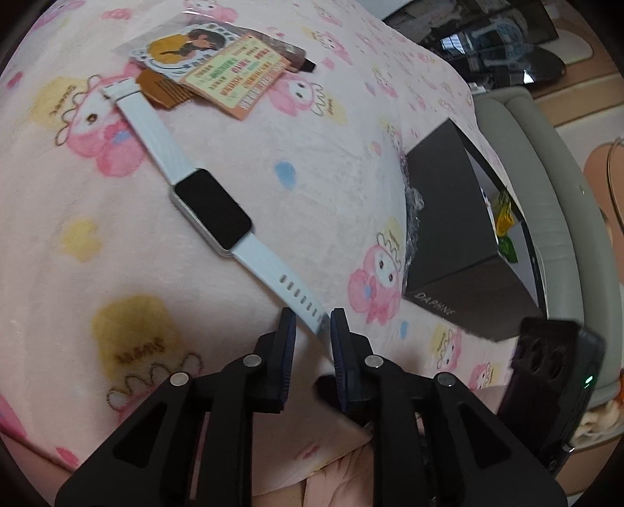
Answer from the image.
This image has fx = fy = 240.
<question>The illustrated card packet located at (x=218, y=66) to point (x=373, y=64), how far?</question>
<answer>Around 393mm</answer>
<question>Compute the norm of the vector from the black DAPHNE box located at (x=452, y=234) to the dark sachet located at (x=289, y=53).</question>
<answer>Around 237mm</answer>
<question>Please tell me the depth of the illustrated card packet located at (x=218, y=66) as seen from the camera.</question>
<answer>Around 125mm</answer>
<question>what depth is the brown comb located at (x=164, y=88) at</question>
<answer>Around 100mm</answer>
